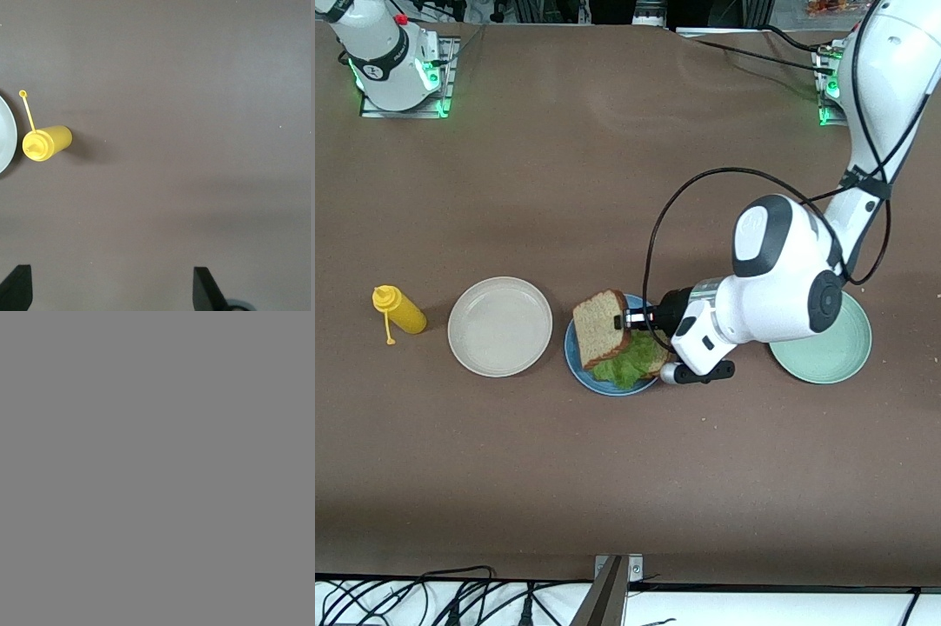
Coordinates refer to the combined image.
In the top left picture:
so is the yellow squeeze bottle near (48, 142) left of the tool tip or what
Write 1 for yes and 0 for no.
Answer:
1
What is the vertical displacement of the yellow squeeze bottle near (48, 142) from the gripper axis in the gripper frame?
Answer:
Up 0.074 metres
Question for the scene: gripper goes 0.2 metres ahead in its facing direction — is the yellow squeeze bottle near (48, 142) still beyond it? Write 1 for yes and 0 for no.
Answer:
1
